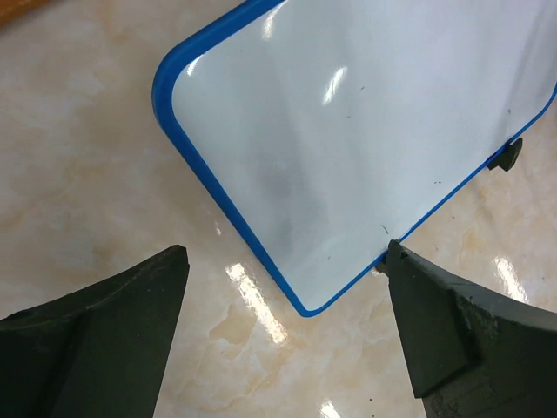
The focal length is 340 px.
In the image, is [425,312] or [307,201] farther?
[307,201]

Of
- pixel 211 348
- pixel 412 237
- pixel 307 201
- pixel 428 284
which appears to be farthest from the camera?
pixel 412 237

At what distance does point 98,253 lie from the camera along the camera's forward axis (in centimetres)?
23.5

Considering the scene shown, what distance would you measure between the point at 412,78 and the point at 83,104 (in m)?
0.212

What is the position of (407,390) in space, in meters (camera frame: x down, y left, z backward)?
(0.167, -0.115, -0.312)

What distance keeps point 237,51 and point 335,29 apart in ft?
0.157

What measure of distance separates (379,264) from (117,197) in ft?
0.678

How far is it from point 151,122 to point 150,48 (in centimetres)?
5.2

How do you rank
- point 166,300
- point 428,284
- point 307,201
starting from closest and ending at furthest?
point 428,284
point 166,300
point 307,201

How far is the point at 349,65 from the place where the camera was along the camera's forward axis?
15.5cm

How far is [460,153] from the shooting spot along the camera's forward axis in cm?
26.0

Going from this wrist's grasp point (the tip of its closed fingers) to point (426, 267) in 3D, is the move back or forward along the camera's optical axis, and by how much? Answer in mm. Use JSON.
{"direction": "back", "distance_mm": 39}

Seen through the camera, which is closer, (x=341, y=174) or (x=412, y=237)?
(x=341, y=174)

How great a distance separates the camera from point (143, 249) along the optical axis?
9.58 inches

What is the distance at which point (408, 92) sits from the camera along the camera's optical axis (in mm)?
189

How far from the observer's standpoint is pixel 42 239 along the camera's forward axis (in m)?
0.225

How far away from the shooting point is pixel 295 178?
0.171m

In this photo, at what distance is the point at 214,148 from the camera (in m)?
0.134

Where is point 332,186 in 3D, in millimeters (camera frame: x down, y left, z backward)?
(-13, -28, -192)

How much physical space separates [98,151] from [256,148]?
14.5 centimetres

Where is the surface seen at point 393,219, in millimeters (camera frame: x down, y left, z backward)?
(8, -82, -252)

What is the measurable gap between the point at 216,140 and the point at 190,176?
125 mm

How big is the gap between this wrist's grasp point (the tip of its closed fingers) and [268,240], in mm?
35

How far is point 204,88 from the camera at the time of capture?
0.390ft

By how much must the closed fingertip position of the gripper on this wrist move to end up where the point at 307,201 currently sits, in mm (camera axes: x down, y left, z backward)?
(-23, -13, -37)

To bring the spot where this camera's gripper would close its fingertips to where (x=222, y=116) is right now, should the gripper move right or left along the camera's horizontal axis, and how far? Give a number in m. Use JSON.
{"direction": "left", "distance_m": 0.024}

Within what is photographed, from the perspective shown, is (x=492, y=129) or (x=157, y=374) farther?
(x=492, y=129)
